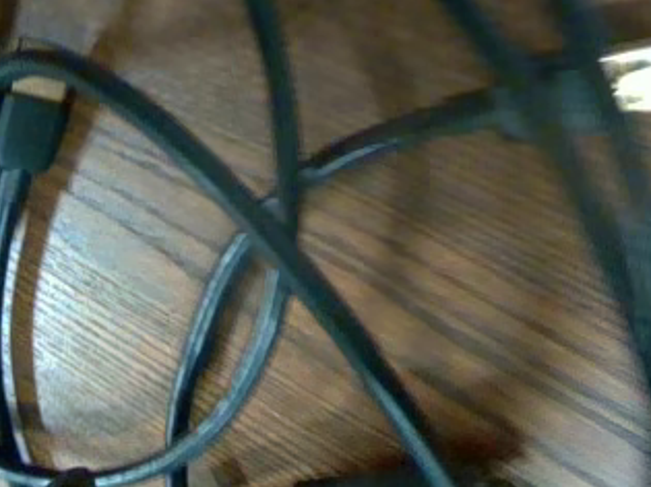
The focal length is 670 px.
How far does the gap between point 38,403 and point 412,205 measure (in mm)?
117

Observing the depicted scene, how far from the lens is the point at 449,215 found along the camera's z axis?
14.1cm

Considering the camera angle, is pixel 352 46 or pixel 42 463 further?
pixel 42 463

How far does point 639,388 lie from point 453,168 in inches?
2.26

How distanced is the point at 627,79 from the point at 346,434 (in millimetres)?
94

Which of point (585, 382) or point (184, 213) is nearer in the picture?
point (585, 382)

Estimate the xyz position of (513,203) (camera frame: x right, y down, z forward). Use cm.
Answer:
(3.8, -0.8, 13.7)

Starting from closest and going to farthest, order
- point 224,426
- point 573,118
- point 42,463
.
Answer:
point 573,118 < point 224,426 < point 42,463

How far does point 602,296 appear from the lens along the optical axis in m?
0.135

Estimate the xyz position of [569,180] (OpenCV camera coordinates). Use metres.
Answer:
(0.047, -0.012, 0.134)

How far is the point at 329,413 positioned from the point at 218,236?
4.9 cm

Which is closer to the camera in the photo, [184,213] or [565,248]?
[565,248]

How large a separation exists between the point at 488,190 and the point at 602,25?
36 millimetres

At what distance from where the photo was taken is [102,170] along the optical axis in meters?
0.164

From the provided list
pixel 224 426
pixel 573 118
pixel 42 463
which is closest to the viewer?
pixel 573 118

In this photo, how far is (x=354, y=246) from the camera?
0.485 ft

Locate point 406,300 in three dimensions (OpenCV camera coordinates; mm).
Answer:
(17, 12, 146)

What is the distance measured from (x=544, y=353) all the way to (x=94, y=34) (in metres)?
0.126

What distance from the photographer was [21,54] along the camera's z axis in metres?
0.157

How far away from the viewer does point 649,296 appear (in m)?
0.132

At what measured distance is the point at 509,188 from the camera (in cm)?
13.7

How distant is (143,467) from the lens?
0.163m

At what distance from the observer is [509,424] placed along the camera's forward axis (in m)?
0.143
